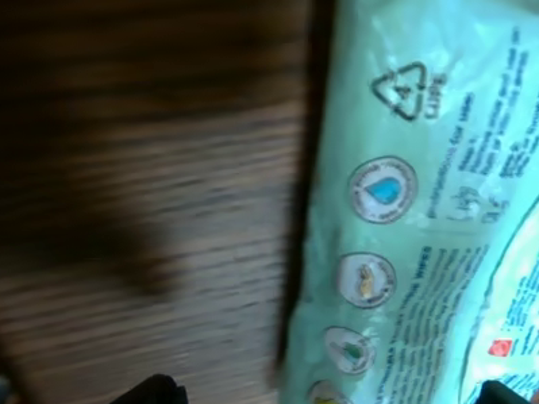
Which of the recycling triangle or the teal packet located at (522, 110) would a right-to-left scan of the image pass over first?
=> The teal packet.
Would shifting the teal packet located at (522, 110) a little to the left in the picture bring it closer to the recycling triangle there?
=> Yes.
